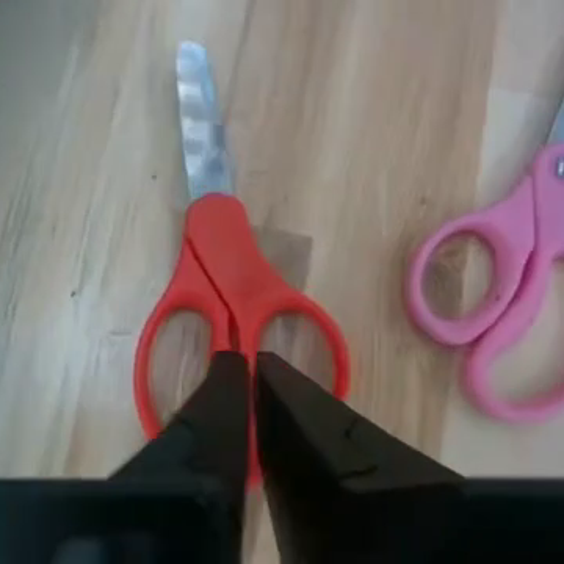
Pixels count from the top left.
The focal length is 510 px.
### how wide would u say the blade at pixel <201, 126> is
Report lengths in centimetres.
1

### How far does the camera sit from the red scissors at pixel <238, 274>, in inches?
5

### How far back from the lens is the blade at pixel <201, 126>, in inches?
6

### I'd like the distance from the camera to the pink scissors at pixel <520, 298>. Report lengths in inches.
5

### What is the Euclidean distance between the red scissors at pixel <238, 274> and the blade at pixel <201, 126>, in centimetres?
4

